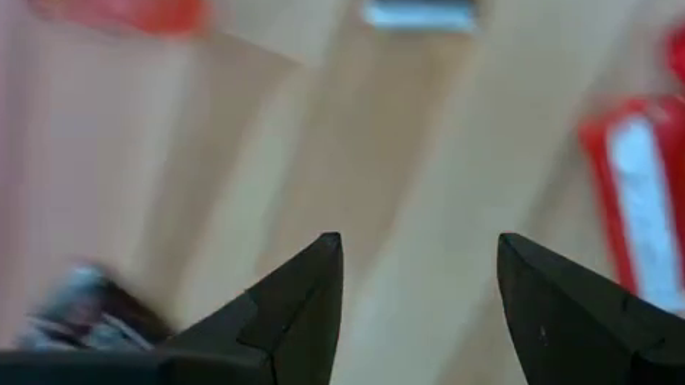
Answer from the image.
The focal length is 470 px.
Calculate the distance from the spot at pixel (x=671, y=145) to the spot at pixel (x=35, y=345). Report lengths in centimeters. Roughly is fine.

Estimated: 25 centimeters.

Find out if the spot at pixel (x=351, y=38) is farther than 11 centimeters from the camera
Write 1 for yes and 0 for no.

1

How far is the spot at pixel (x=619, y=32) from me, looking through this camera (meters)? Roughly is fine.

That's 0.14 meters.

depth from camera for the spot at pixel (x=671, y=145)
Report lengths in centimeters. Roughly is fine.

I'd say 14 centimeters.

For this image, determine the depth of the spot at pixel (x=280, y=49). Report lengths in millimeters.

That's 155 millimeters.

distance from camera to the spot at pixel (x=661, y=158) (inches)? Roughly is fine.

About 5 inches from the camera.

